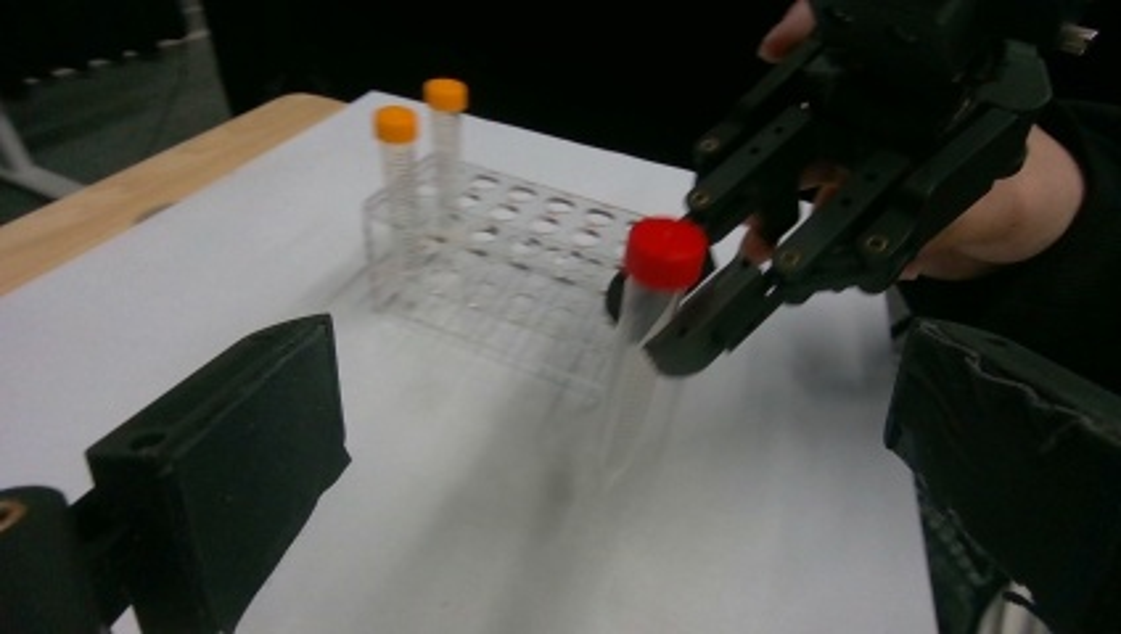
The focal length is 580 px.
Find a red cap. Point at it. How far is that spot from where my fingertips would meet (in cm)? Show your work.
Where the fingertips would meet: at (609, 356), depth ≈ 11.4 cm
Red cap: at (667, 244), depth ≈ 15.2 cm
Ahead = object depth − fingertip depth = 15.2 − 11.4 = 3.8 cm
Right of the fingertips ≈ 1.9 cm
Down from the fingertips ≈ -2.7 cm
Straight-line distance = √(ahead² + right² + down²) = √(3.8² + 1.9² + (-2.7)²) = 5.0 cm
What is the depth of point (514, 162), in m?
0.506
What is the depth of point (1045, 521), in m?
0.065
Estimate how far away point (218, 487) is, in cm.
6.4
